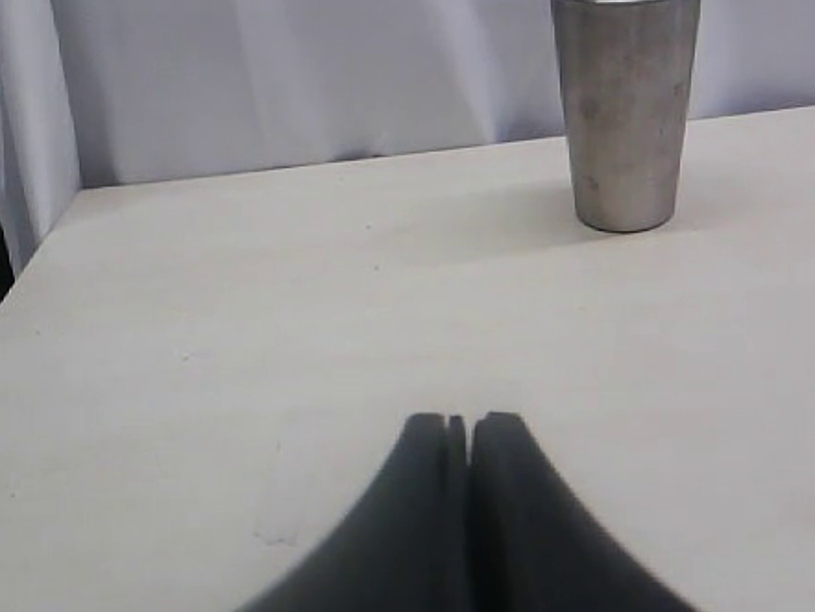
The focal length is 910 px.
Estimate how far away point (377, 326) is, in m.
0.49
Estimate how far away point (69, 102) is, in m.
0.66
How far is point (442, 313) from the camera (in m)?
0.49
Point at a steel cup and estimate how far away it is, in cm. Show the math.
Pixel: (625, 91)
Edges: (560, 95), (690, 95)
Span in the image = 690 − 560 = 130 px
Actual span ≈ 7.2 cm
Depth = focal length × actual span / span in the image = 910 × 7.2 / 130 = 50.4 cm
